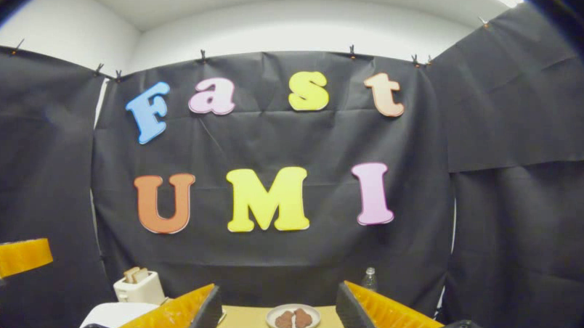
Please determine whether the bottle at pixel 369,278 is closer to the camera than pixel 438,97. (yes/no)
yes
Is distance camera to pixel 399,93 smaller than 90 cm? (yes/no)
no
How far off is the bottle at pixel 369,278 from the white rice cooker at pixel 117,313 (cm)? Just the number.
83.5
is the toaster at pixel 138,287 further away than 30 cm from cam
(yes/no)
yes
